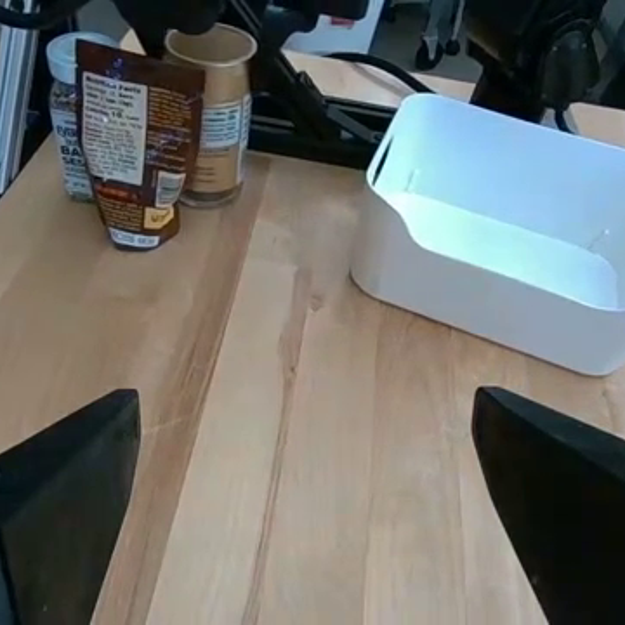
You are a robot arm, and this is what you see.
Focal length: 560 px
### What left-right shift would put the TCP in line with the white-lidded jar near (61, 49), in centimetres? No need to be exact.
left 12 centimetres

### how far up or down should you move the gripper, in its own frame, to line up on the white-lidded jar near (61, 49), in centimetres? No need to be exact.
up 9 centimetres

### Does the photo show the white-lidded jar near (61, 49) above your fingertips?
yes

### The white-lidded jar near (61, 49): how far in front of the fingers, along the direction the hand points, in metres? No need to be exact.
approx. 0.27 metres

